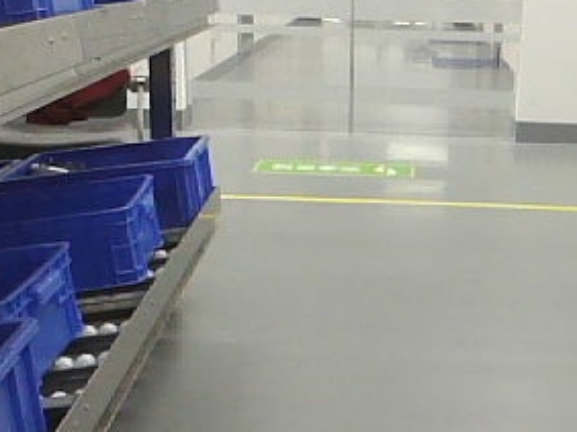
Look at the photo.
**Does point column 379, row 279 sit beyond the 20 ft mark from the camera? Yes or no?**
No.

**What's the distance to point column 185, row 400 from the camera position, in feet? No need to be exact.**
8 ft.

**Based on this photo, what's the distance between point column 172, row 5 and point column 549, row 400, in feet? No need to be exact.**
4 ft.

